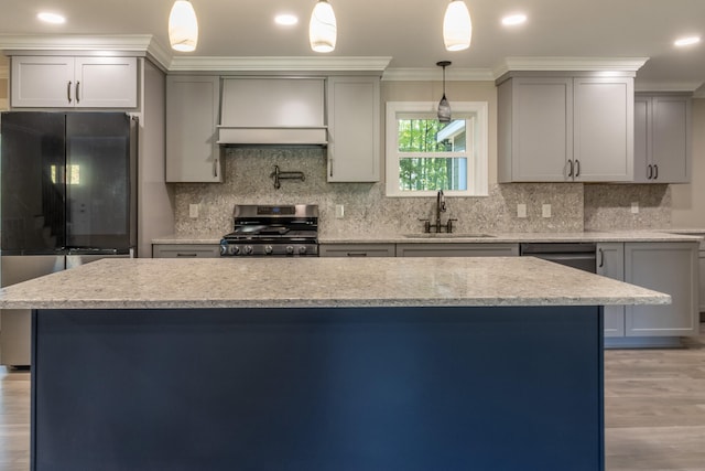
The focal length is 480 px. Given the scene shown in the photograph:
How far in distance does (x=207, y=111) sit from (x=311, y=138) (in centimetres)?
89

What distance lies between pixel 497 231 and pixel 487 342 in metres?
2.92

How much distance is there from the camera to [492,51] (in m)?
3.72

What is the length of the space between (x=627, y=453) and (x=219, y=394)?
1.91 m

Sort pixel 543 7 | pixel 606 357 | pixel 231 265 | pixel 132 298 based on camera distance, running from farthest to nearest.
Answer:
pixel 606 357 > pixel 543 7 > pixel 231 265 > pixel 132 298

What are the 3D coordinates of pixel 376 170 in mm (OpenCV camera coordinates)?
(198, -543, 3973)

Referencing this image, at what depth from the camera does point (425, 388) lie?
1.59 meters

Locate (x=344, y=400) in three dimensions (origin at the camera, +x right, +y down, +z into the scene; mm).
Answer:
(-27, 550, 1581)

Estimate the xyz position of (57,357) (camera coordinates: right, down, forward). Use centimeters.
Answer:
(-96, 40, 155)

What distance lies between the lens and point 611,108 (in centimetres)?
402

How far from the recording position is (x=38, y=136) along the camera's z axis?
10.7 ft

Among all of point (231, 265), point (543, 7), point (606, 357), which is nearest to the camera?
point (231, 265)

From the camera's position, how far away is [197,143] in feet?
12.9

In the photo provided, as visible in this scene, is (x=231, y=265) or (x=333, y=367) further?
(x=231, y=265)

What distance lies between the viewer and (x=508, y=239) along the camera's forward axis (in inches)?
144

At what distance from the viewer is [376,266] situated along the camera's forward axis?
2037mm

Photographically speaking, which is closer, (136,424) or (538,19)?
(136,424)

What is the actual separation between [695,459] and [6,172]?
434cm

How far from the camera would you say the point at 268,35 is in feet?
11.0

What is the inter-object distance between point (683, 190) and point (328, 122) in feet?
12.5

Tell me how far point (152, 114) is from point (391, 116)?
78.7 inches

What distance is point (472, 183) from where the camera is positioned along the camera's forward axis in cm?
443
